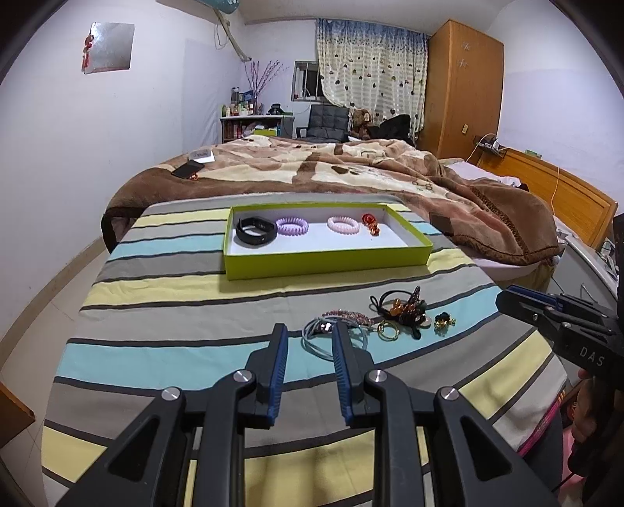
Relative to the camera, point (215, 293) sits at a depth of 0.8 ft.
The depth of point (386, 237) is 1.2 ft.
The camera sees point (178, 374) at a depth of 0.5 ft.
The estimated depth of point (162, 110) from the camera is 4.3 ft.
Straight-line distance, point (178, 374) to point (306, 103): 9.7 ft.
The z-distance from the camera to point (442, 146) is 5.3 ft.
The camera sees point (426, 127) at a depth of 6.4 ft.
